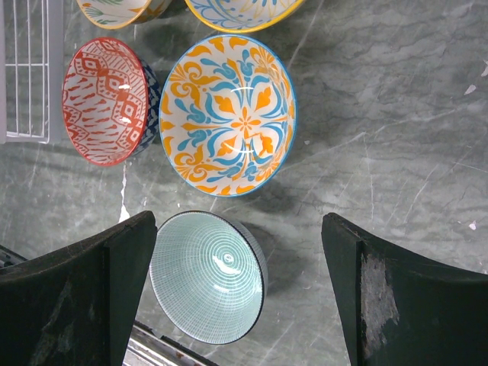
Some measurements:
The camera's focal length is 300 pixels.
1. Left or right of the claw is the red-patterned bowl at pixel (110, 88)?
left
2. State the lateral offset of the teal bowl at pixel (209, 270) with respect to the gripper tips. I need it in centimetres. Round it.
4 centimetres to the left
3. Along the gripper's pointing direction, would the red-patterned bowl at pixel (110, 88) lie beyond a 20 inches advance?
no
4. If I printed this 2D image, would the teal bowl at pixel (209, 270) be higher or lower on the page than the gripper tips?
lower
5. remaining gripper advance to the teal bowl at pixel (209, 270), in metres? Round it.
0.04 metres
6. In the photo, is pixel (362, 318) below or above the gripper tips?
below
